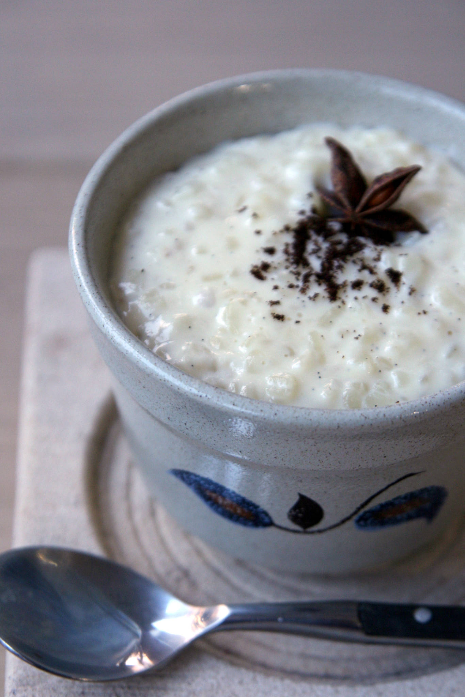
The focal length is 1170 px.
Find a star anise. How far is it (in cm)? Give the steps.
Location: (367, 198)
Edge pixels: (325, 141), (424, 232)
Size in the image = √((424 - 325)² + (232 - 141)²) = 134 px
Actual size ≈ 2.5 cm
Distance from the camera = focal length × actual size / size in the image = 1170 × 2.5 / 134 = 21.8 cm
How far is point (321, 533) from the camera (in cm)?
20.2
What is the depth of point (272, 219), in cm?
21.6
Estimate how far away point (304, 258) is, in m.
0.21
